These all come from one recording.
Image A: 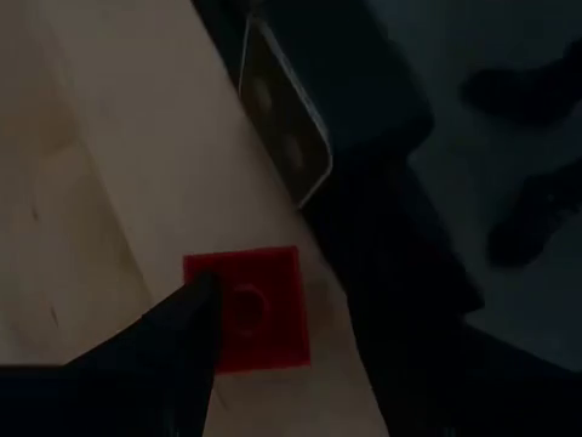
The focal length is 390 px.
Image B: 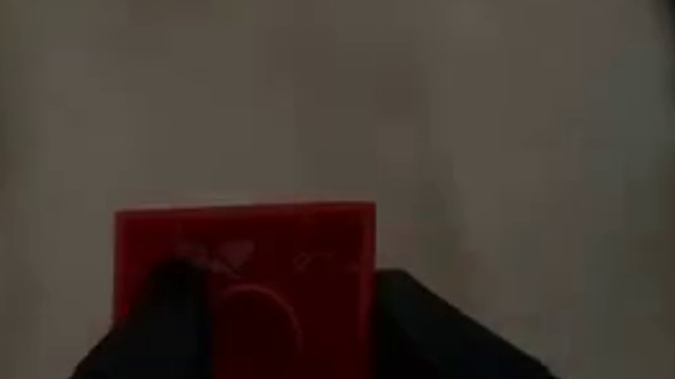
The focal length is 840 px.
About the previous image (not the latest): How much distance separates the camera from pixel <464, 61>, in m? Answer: Around 0.151 meters.
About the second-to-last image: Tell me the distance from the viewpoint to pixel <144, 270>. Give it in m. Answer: Around 0.125 meters.
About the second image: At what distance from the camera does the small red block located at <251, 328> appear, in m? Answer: Around 0.097 meters.
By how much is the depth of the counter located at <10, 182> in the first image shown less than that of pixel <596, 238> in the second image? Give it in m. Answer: 0.062 meters.
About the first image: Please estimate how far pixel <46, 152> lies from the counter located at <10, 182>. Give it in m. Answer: Around 0.016 meters.
